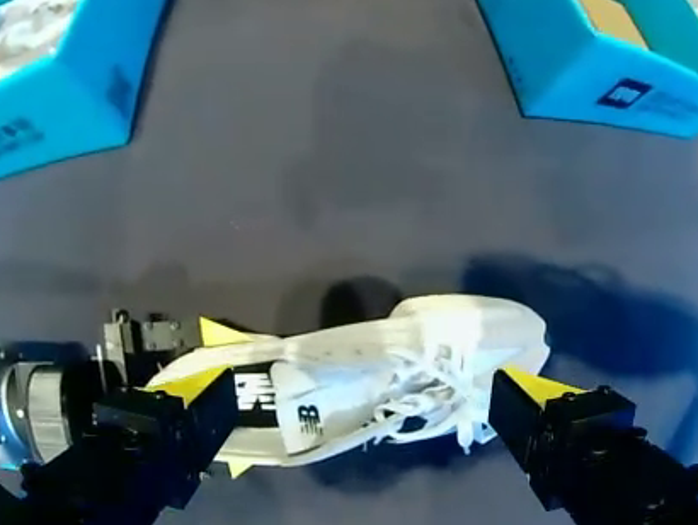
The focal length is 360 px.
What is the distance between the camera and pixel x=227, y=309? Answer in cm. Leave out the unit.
28.1

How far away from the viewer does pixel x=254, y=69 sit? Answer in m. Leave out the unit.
0.316

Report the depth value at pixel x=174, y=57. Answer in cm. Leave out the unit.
31.3

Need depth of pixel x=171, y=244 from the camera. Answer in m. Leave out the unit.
0.285

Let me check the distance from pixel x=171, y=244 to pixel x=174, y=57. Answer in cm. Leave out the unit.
21.3

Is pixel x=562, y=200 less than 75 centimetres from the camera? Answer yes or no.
yes

